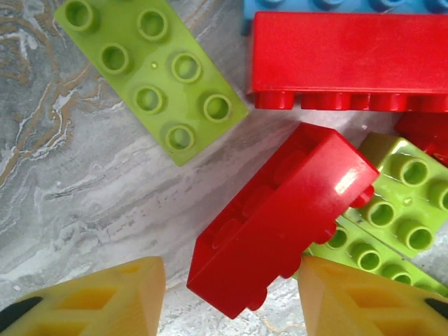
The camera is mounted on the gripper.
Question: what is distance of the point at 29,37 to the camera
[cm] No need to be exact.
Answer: about 10 centimetres

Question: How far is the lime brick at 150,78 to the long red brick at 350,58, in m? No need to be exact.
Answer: about 0.06 metres

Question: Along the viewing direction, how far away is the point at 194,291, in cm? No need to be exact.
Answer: about 8 centimetres

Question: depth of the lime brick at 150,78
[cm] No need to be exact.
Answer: about 9 centimetres

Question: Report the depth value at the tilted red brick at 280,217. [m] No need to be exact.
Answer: about 0.08 metres

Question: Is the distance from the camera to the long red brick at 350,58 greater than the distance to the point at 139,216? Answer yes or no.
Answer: no

